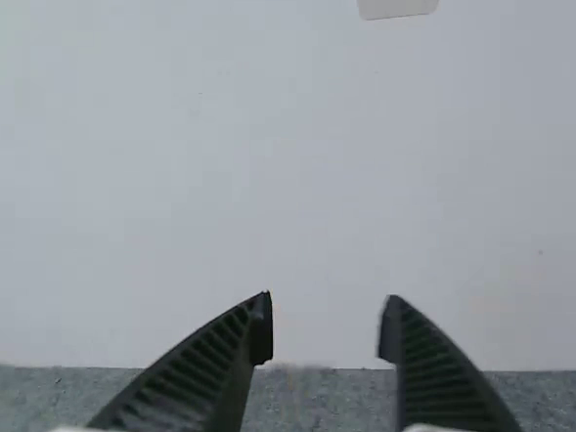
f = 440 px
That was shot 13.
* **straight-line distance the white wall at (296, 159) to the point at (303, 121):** 3 cm
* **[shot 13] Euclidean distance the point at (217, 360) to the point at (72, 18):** 36 cm
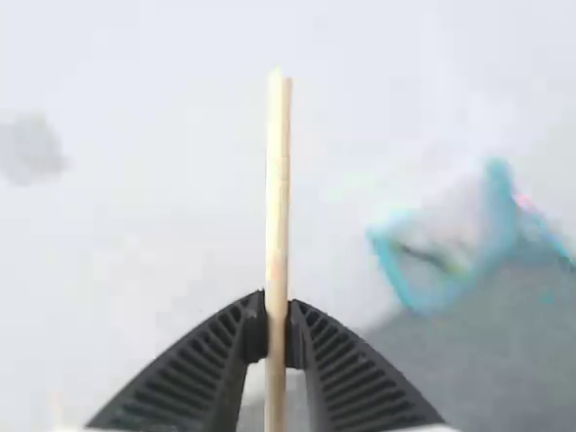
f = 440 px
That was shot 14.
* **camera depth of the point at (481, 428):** 38 cm
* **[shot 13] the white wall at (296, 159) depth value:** 38 cm
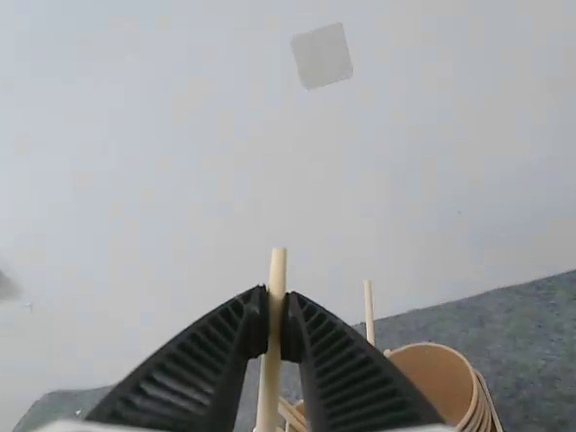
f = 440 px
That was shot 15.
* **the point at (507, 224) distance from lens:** 54 cm
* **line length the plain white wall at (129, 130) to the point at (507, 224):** 47 cm
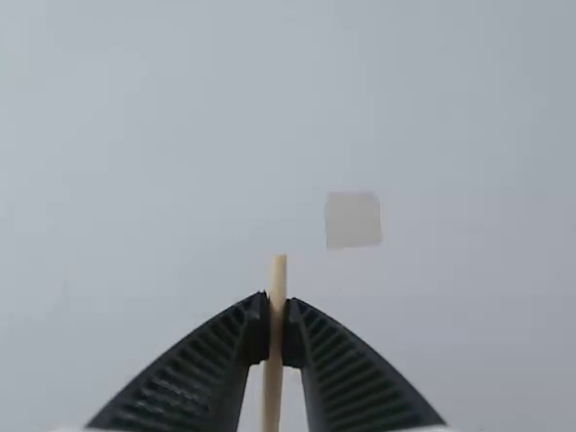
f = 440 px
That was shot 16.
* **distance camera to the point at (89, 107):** 48 cm
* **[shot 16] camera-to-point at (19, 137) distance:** 49 cm
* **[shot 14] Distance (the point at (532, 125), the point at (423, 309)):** 33 cm
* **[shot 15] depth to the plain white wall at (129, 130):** 52 cm
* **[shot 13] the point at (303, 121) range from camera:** 36 cm
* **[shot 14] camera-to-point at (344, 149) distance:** 58 cm
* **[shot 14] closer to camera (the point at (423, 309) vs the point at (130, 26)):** the point at (130, 26)
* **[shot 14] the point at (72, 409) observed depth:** 49 cm
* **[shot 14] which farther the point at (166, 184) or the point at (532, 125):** the point at (532, 125)
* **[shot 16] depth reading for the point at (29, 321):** 49 cm
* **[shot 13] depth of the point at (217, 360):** 10 cm
